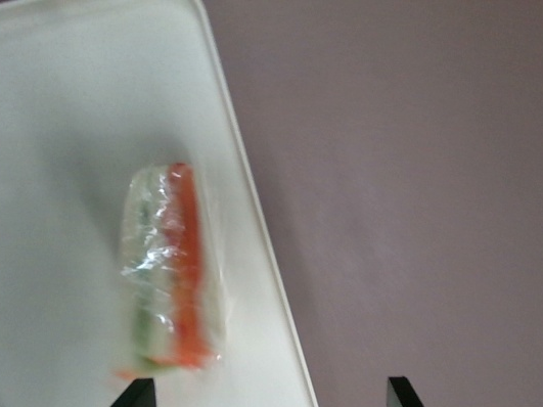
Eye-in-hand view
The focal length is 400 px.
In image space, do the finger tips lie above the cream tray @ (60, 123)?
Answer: No
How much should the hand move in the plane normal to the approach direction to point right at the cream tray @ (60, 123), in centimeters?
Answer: Left by 15.1 cm, then up by 12.1 cm
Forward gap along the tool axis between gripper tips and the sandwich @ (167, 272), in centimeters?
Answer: 9.8 cm
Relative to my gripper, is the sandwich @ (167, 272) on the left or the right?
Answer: Left
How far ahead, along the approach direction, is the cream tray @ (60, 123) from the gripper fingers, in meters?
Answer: 0.122 m
